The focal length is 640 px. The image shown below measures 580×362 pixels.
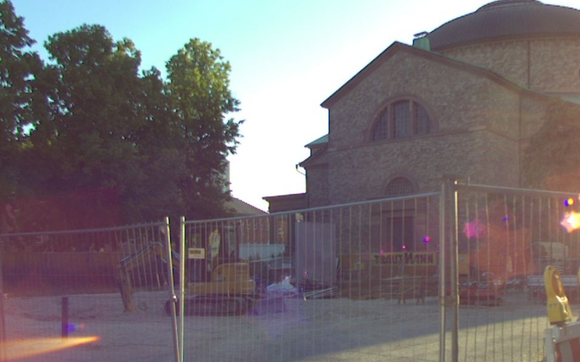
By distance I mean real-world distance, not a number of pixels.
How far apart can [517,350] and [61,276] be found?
30.4 m

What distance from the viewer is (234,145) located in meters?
63.5

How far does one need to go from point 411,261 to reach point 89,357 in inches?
1429

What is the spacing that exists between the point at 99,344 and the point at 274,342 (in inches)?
121

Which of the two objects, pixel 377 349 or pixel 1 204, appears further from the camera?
pixel 1 204

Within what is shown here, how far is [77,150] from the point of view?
43053 mm

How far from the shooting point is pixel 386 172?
184 ft

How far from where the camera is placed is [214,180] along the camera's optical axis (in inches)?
2547

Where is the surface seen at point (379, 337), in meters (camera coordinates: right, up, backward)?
(1.62, -2.75, -11.33)

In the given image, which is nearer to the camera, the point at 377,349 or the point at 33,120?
the point at 377,349

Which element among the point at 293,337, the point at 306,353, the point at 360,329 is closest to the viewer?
the point at 306,353

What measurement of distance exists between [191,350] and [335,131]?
168 feet

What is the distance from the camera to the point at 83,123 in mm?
37924

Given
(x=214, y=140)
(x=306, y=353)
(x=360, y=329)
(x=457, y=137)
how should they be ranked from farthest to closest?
(x=214, y=140), (x=457, y=137), (x=360, y=329), (x=306, y=353)

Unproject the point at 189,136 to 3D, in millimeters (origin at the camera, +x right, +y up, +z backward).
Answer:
(-9075, 3896, -60350)

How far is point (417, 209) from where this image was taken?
5327 centimetres

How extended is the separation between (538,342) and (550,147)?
29566 mm

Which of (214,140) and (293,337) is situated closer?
(293,337)

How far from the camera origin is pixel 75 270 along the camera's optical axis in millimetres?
37848

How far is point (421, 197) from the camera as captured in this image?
5339cm

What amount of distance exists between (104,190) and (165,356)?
26.4 m

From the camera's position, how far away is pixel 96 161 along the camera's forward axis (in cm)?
3594

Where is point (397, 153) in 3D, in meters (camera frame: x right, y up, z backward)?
(9.32, 2.24, -55.65)
